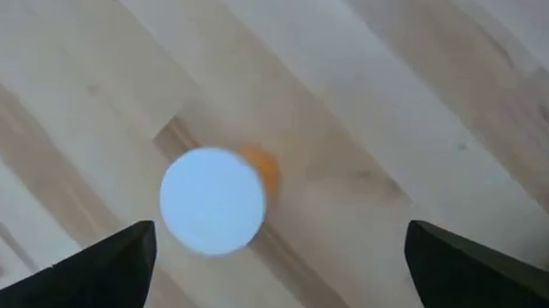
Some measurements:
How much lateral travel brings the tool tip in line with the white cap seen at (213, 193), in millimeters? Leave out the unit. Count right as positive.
-25
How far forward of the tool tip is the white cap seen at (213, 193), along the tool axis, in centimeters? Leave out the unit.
4.8
